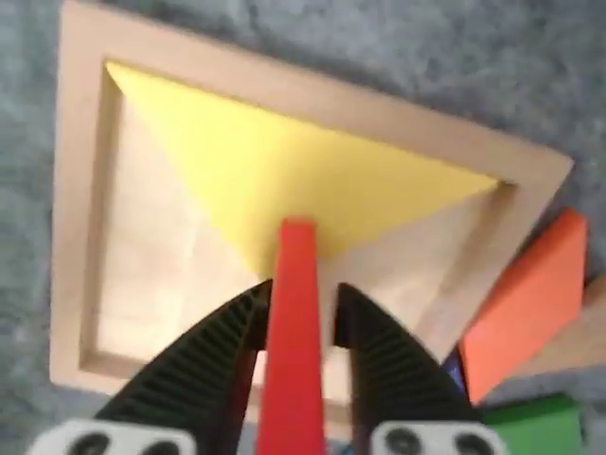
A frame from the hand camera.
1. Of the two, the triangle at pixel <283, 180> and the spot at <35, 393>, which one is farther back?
the spot at <35, 393>
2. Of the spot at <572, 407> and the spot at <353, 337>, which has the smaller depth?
the spot at <353, 337>
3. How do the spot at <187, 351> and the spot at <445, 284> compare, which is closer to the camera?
the spot at <187, 351>
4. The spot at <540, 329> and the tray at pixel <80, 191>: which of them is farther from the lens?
the spot at <540, 329>
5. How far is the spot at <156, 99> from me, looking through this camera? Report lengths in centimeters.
9.7 centimetres
